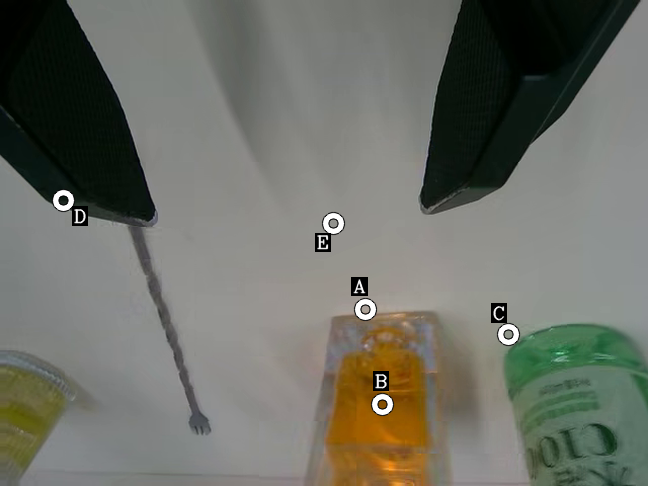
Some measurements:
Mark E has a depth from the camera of 6.6 inches.
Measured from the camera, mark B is 6.7 inches away.
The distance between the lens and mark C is 7.8 inches.
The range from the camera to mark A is 7.9 inches.
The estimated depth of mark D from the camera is 3.0 inches.
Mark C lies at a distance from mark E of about 4.2 inches.
